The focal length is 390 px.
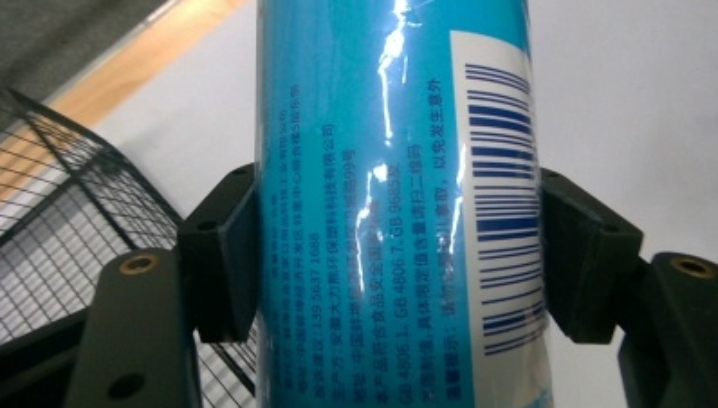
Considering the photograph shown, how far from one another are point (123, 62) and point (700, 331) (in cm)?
42.4

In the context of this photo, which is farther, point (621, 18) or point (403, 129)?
point (621, 18)

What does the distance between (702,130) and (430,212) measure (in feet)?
1.15

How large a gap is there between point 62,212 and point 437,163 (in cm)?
33.6

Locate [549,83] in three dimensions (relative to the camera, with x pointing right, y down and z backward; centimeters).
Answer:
(15.5, -9.8, -31.3)

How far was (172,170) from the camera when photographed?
12.24 inches

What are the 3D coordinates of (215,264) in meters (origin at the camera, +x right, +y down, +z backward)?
(-0.027, 0.011, -0.075)

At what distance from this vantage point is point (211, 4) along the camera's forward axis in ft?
1.19

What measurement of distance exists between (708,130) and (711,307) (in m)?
0.33

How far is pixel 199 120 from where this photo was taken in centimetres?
32.0

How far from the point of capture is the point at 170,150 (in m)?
0.32

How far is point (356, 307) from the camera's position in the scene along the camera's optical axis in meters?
0.07

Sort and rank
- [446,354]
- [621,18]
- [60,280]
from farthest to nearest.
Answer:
1. [621,18]
2. [60,280]
3. [446,354]

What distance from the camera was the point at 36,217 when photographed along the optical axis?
30.2 cm

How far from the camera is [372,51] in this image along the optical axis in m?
0.07

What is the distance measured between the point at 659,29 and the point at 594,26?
54 mm

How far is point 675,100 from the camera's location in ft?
1.00

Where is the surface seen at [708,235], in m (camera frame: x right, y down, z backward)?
(0.255, 0.023, -0.279)

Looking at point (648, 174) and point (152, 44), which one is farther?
point (152, 44)

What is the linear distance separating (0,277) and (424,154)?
0.36 metres

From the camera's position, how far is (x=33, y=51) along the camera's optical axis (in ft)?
3.42

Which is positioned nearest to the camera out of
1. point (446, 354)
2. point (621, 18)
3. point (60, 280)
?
point (446, 354)

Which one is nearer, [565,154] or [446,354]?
[446,354]
